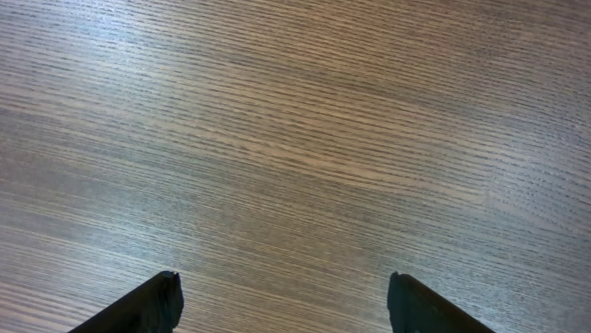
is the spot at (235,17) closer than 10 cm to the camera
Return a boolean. false
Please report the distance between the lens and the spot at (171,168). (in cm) I'd say 19.2 cm.
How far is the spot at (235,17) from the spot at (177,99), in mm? That's roughly 55 mm.
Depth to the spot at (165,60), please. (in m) Close to 0.177 m.
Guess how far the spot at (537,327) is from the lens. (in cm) It's roughly 20.3 cm from the lens.
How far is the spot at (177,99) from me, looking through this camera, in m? I'd say 0.182 m.
